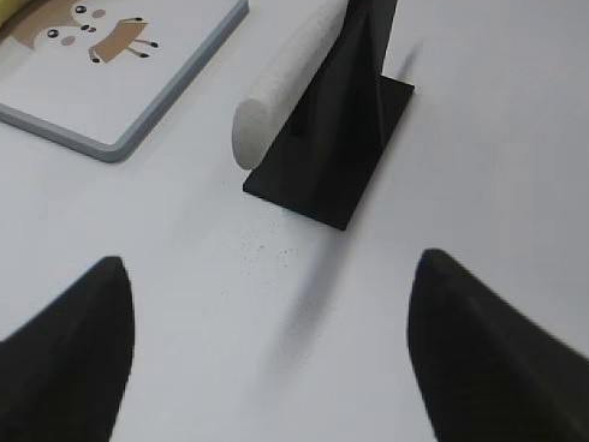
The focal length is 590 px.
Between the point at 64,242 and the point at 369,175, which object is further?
the point at 369,175

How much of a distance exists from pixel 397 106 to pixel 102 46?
246 millimetres

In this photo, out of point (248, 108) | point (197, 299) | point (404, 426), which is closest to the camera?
point (248, 108)

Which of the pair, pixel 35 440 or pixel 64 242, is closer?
pixel 35 440

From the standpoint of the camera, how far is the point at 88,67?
0.461m

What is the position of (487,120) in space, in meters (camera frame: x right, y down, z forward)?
(0.150, -0.078, 0.460)

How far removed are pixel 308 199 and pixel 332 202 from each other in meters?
0.017

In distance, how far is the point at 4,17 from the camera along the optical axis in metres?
0.476

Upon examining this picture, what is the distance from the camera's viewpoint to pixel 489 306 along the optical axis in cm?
9.6

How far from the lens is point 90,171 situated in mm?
412

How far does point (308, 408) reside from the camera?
1.079 feet

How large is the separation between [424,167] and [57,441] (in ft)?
1.232

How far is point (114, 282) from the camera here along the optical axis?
0.348ft

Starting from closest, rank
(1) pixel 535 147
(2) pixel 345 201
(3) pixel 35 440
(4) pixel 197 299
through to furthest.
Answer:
(3) pixel 35 440, (4) pixel 197 299, (2) pixel 345 201, (1) pixel 535 147

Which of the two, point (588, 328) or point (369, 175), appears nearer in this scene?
point (588, 328)

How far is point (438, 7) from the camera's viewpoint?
54.0 cm

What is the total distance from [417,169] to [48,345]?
36.8 cm

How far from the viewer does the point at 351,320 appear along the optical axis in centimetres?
35.9

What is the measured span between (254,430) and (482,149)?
0.855 feet

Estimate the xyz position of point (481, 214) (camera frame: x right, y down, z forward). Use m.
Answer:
(0.128, -0.005, 0.408)

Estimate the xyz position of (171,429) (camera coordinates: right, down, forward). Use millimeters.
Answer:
(-65, 109, 319)

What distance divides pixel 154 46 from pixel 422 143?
0.764 feet

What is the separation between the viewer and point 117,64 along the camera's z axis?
466mm
